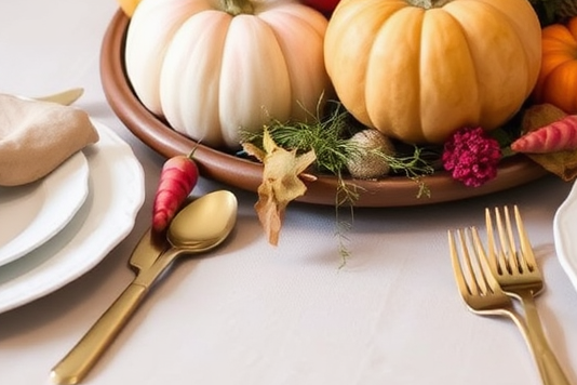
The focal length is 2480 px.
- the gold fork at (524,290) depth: 5 feet
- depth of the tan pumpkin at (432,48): 5 feet
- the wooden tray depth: 5 feet
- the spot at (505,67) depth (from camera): 5 feet
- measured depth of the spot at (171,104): 6 feet
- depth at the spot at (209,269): 5 feet
